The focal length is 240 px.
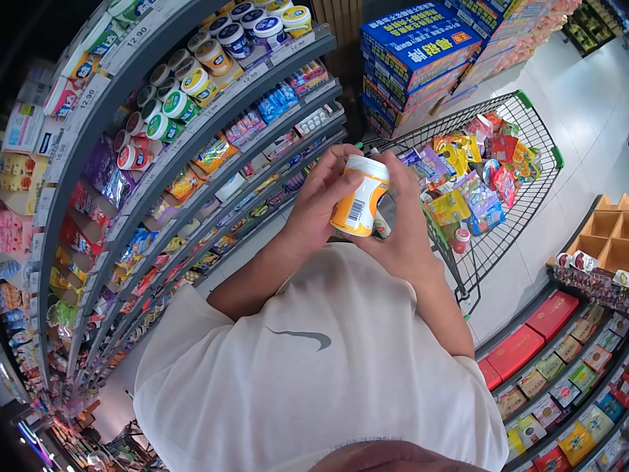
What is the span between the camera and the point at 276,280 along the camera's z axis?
1.099ft

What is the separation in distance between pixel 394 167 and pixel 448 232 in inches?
26.47

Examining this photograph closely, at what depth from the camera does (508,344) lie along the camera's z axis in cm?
100.3

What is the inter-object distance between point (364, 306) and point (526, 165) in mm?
906

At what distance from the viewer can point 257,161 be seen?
86.4cm

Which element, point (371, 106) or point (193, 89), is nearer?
point (193, 89)

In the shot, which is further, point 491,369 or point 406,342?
point 491,369

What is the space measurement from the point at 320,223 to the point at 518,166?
901 mm

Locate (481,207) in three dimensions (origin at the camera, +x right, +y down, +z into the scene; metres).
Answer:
(0.567, -0.104, 0.678)

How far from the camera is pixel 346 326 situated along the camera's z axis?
0.252 meters

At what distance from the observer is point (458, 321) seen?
0.312 m

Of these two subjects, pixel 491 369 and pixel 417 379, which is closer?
pixel 417 379

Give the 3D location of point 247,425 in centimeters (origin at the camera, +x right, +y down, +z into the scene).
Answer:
(-5.3, 14.0, 13.4)

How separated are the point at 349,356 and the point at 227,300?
0.217 meters

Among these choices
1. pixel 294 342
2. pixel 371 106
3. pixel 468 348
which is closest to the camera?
pixel 294 342

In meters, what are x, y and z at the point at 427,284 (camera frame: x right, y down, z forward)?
(0.146, 0.062, 0.286)

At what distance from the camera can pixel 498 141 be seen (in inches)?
26.53

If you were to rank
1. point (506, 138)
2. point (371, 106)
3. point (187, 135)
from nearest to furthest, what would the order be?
1. point (187, 135)
2. point (506, 138)
3. point (371, 106)

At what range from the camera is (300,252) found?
1.002 feet

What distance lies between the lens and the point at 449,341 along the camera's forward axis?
303 mm

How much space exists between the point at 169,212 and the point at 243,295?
0.520 m

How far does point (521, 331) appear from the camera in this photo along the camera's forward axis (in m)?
0.992

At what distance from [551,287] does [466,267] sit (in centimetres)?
120.9
